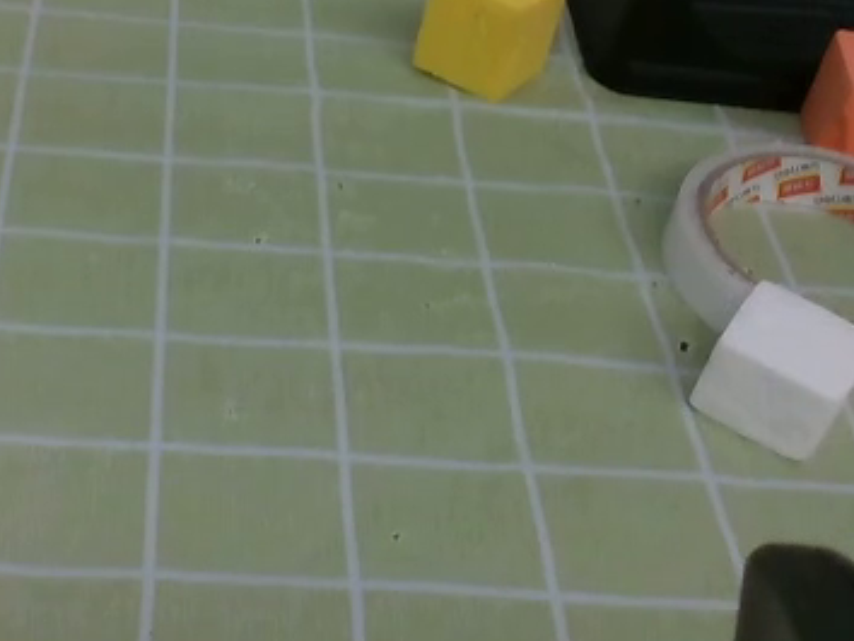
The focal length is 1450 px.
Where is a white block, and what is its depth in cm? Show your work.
Position in the image: (785, 365)
Opposite edges: (745, 436), (817, 306)
Size in pixels = √((817 − 745)² + (436 − 306)²) = 149 px
True size ≈ 4.0 cm
Depth = focal length × true size / size in pixels = 1450 × 4.0 / 149 = 38.9 cm
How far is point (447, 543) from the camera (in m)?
0.355
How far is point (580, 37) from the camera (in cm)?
56.5
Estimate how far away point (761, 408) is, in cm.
38.8
